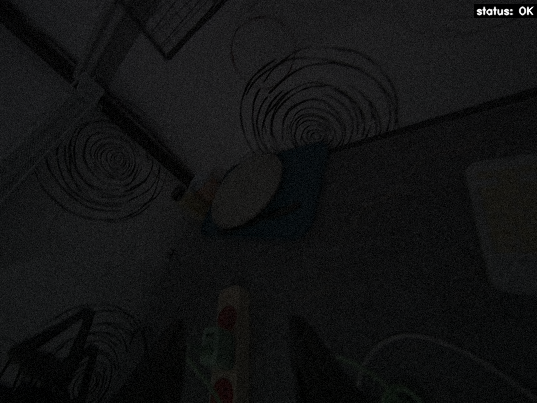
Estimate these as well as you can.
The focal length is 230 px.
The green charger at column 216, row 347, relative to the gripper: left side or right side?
left

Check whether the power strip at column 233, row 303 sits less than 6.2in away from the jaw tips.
no

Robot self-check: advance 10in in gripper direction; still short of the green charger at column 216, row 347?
no

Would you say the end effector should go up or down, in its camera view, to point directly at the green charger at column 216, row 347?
down

